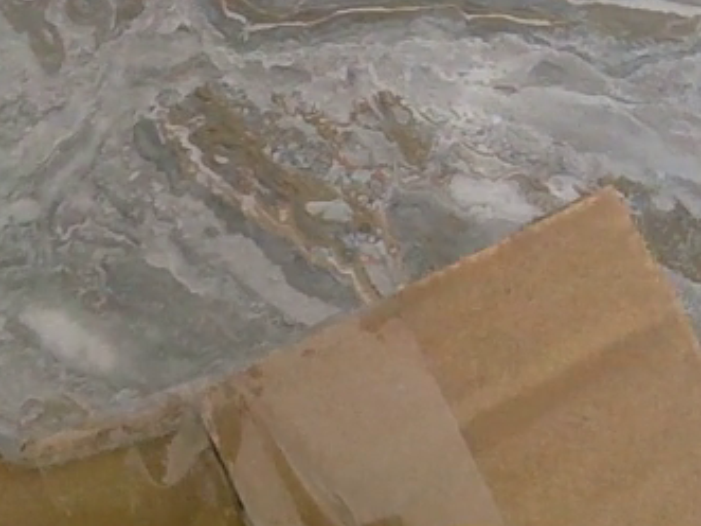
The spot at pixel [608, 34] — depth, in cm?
approximately 34.1 centimetres
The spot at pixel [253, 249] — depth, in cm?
approximately 27.9 centimetres
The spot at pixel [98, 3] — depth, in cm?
approximately 28.3 centimetres
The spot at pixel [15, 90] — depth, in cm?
approximately 26.8 centimetres
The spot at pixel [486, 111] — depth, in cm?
approximately 31.7 centimetres
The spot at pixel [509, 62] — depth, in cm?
approximately 32.4 centimetres
